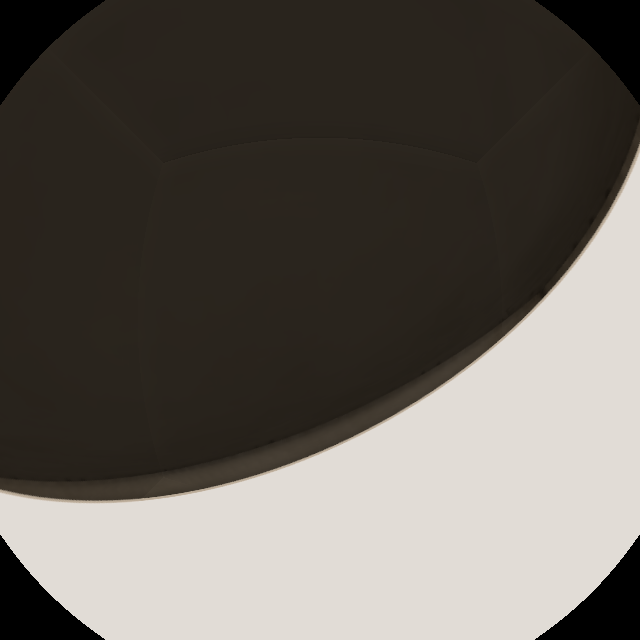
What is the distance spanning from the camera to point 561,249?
500 mm

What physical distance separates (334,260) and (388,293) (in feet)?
0.233

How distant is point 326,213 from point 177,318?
8.7 centimetres

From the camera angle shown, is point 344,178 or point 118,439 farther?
point 118,439

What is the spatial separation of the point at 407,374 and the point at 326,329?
475mm

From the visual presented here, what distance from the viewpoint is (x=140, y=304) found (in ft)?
0.273

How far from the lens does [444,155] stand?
0.085 meters

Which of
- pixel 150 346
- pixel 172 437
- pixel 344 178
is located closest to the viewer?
pixel 344 178

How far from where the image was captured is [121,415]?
146 mm

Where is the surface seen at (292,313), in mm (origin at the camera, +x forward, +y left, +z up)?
(141, 17, 4)

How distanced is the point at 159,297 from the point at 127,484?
79.0cm

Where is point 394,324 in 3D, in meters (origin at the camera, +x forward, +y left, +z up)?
(0.231, -0.077, -0.005)

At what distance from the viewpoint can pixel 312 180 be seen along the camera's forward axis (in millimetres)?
77

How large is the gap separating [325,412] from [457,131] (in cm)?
50.9

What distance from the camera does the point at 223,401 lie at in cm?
20.6

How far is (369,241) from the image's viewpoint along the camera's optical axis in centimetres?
11.8

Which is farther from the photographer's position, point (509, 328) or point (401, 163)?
point (509, 328)

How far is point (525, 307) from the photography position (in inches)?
44.76

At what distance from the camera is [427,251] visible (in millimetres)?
149

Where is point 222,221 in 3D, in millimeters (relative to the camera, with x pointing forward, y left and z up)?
(75, 36, 36)

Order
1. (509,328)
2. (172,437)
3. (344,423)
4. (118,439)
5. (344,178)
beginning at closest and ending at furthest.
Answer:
1. (344,178)
2. (118,439)
3. (172,437)
4. (344,423)
5. (509,328)

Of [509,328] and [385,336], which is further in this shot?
[509,328]

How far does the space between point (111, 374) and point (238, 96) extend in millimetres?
162
